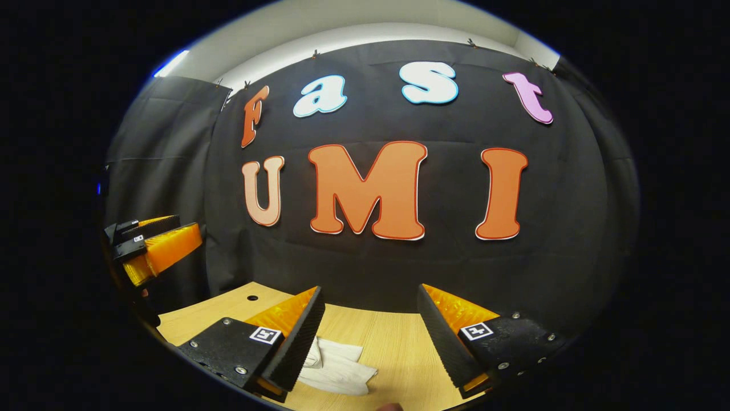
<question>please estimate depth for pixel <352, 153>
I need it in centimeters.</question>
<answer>55.7</answer>
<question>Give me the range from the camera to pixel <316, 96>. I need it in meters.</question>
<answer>0.556</answer>
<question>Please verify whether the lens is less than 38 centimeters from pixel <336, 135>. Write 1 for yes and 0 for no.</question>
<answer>0</answer>
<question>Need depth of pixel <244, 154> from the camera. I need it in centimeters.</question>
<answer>73.6</answer>
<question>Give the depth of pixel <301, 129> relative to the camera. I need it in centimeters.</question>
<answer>60.3</answer>
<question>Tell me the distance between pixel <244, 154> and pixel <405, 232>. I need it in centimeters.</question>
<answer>84.1</answer>
